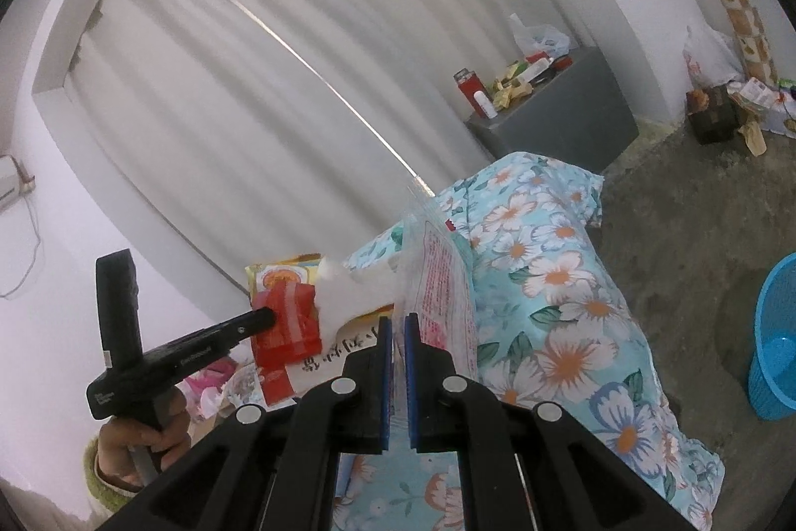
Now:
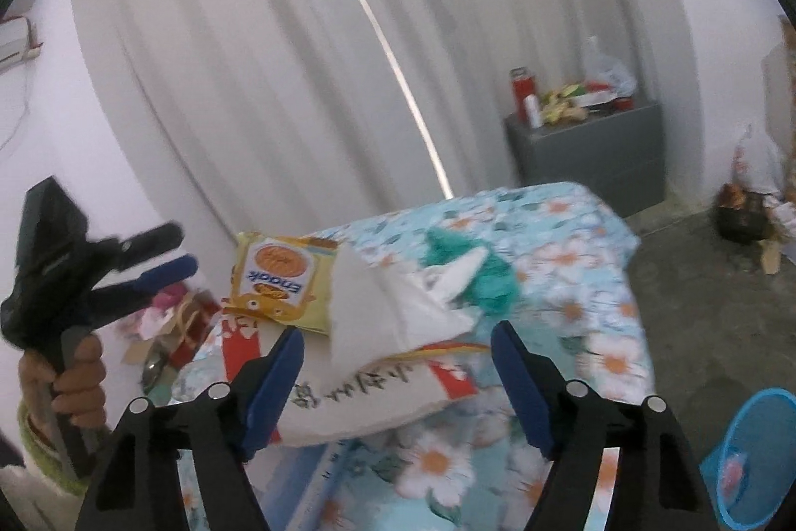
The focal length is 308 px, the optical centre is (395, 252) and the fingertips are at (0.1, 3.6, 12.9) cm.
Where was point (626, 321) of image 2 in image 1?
[565, 240]
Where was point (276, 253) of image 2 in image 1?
[277, 275]
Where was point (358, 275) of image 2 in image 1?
[339, 275]
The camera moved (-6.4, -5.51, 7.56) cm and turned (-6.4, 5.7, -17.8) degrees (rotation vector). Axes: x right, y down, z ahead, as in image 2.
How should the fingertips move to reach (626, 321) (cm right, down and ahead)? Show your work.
In image 1: (565, 240)
Lens distortion: too large to triangulate
Estimated depth ≈ 21.0 cm
Right of the camera ≈ 20.5 cm
Down from the camera ≈ 6.1 cm
From the fingertips = (right, down, depth) - fingertips = (20.5, 6.1, 21.0) - (0.1, 3.6, 12.9) = (20.4, 2.5, 8.1) cm
Between the fingers? no
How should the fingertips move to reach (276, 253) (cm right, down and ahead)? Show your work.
In image 1: (277, 275)
Lens distortion: small
With the camera's turn undone = (277, 275) rotated by (6.4, -5.7, 17.8) degrees = (244, 197)
Shift in y = 197 - 253 = -56 px
Pixels from centre = 197 - 252 = -55 px
Depth = (focal length · move down - pixels from centre · move ahead) / shift = (308 · (-5.51) - (-55) · 7.56) / (-56) = (-1697.08 - (-415.8)) / (-56) = -1281.28 / (-56) = 22.9 cm
Right of the camera ≈ -9.3 cm
Down from the camera ≈ 0.0 cm
From the fingertips = (right, down, depth) - fingertips = (-9.3, 0.0, 22.9) - (0.1, 3.6, 12.9) = (-9.4, -3.6, 10.0) cm
Between the fingers? no
